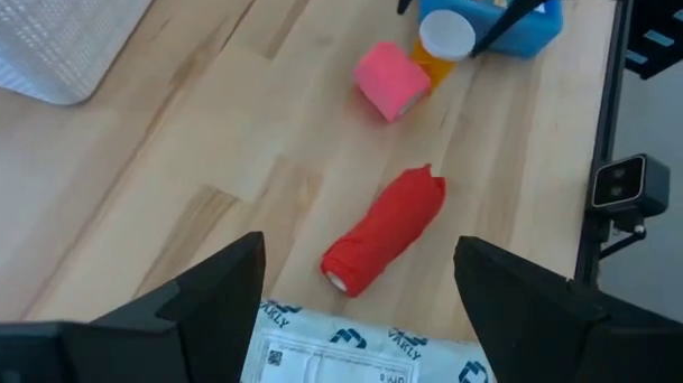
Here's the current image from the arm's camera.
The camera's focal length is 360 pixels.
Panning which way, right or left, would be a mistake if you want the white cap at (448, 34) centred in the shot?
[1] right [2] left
2
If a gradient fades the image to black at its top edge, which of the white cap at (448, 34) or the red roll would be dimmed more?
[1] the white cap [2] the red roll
1
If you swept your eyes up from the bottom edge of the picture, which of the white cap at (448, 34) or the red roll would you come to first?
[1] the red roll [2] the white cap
1
